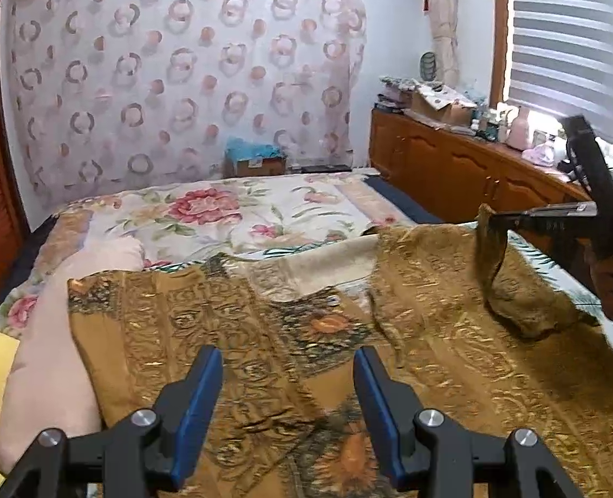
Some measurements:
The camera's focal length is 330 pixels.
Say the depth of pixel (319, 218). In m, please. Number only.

1.133

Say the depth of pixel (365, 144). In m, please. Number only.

2.353

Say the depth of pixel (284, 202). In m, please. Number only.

1.245

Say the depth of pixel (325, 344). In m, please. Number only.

0.268

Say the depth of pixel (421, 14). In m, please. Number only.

1.958

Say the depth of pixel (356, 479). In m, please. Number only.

0.166

